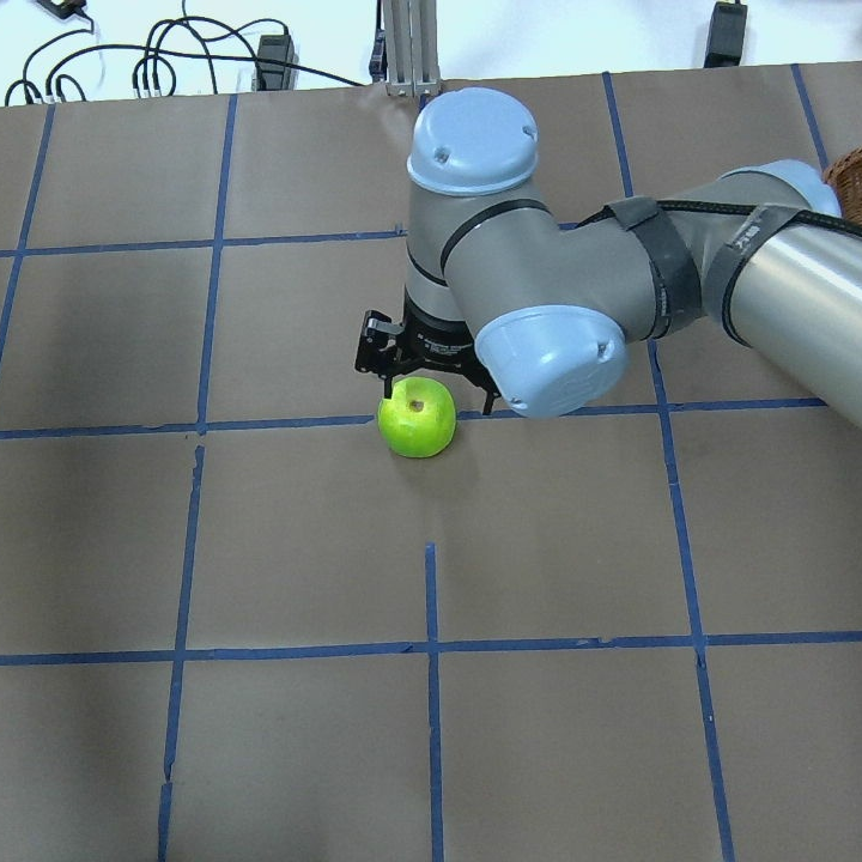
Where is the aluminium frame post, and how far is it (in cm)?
(412, 65), 102.6 cm
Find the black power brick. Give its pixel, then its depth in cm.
(271, 77), 116.8 cm
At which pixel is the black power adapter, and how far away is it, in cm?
(726, 36), 115.7 cm
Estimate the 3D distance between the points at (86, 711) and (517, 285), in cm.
58.6
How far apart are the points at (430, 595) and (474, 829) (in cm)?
20.6
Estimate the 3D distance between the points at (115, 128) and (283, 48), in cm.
28.4
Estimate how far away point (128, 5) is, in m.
1.29
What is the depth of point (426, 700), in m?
0.77
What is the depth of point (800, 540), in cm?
80.8
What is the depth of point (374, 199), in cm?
100.4
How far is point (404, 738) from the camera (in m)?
0.75
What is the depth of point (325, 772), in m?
0.74
